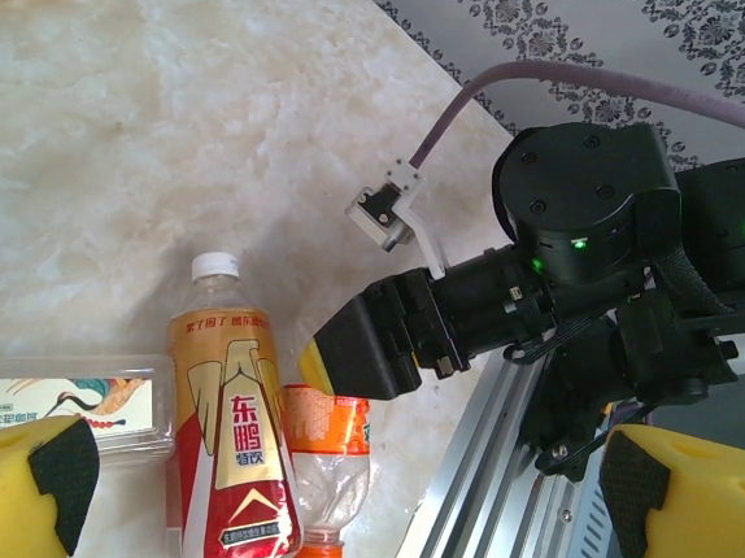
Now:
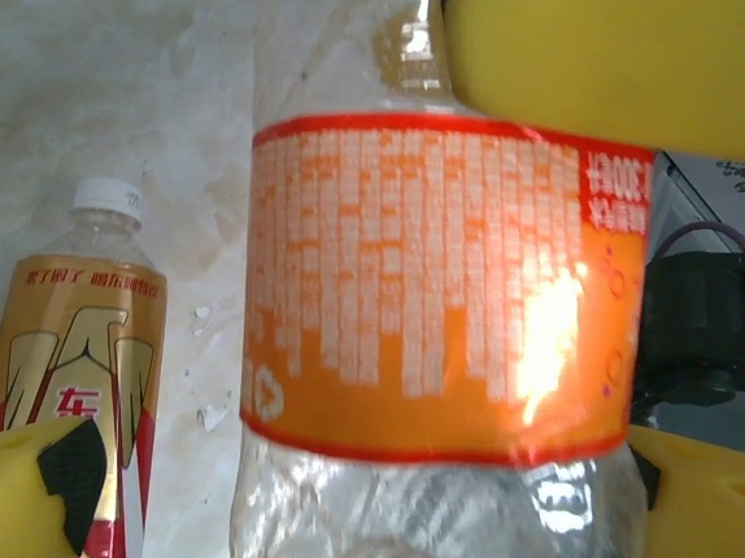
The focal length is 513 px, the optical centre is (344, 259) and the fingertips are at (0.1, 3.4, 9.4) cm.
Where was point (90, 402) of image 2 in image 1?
[250, 404]
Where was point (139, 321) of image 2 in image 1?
[264, 345]
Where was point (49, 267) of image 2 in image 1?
[202, 318]
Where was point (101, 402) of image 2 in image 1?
[257, 403]
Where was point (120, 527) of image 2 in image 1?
[286, 484]
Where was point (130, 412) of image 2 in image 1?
[274, 407]
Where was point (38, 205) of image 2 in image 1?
[177, 275]
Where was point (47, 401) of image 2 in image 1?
[225, 406]
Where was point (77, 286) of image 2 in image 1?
[223, 327]
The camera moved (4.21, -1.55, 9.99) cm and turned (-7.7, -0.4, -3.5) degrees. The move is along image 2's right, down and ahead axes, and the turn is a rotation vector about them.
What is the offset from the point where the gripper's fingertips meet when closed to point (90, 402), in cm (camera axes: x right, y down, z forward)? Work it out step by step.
Match in image 1: (250, 404)
Lens distortion: small
With the camera's turn undone = (250, 404) rotated by (7.7, 0.4, 3.5) degrees = (250, 326)
Disparity in x = 250 − 90 = 160 px
Pixels from centre = 250 − 344 = -94 px
Depth = (focal length × move right − pixels from centre × move ahead) ÷ disparity = (513 × 4.21 − (-94) × 9.99) ÷ 160 = (2159.73 − (-939.06)) ÷ 160 = 3098.79 ÷ 160 = 19.4 cm
Right of the camera = (x − centre x) × depth ÷ focal length = (90 − 344) × 19.4 ÷ 513 = -9.6 cm
Down from the camera = (y − centre y) × depth ÷ focal length = (402 − 259) × 19.4 ÷ 513 = 5.4 cm
From the fingertips = (right, down, depth) − fingertips = (-9.6, 5.4, 19.4) − (0.1, 3.4, 9.4) = (-9.7, 2.0, 10.0) cm
Between the fingers? no
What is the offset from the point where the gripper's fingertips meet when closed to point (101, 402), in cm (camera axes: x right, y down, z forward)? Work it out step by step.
Match in image 1: (257, 403)
Lens distortion: small
With the camera's turn undone = (257, 403) rotated by (7.7, 0.4, 3.5) degrees = (257, 326)
Disparity in x = 257 − 101 = 156 px
Pixels from centre = 257 − 344 = -87 px
Depth = (focal length × move right − pixels from centre × move ahead) ÷ disparity = (513 × 4.21 − (-87) × 9.99) ÷ 156 = (2159.73 − (-869.13)) ÷ 156 = 3028.86 ÷ 156 = 19.4 cm
Right of the camera = (x − centre x) × depth ÷ focal length = (101 − 344) × 19.4 ÷ 513 = -9.2 cm
Down from the camera = (y − centre y) × depth ÷ focal length = (402 − 259) × 19.4 ÷ 513 = 5.4 cm
From the fingertips = (right, down, depth) − fingertips = (-9.2, 5.4, 19.4) − (0.1, 3.4, 9.4) = (-9.3, 2.0, 10.0) cm
Between the fingers? no
